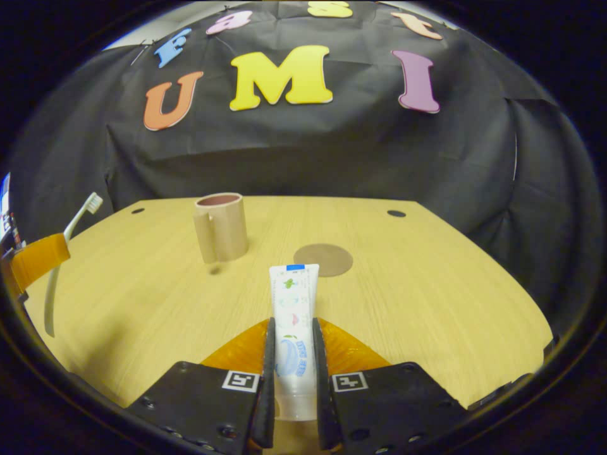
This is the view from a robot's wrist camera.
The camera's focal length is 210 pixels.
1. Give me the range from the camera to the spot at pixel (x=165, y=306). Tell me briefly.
Roughly 0.196 m.
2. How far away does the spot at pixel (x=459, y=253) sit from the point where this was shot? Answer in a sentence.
It's roughly 0.319 m from the lens.
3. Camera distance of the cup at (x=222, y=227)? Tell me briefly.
Looks like 0.282 m.
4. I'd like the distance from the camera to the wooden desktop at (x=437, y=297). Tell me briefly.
About 0.218 m from the camera.
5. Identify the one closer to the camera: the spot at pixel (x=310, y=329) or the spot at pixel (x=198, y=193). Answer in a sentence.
The spot at pixel (x=310, y=329) is closest.
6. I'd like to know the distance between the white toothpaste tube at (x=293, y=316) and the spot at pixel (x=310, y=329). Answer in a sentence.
I get 0.016 m.
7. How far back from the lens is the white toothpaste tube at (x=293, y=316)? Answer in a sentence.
It's 0.125 m away.
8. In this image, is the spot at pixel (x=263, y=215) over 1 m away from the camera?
No.
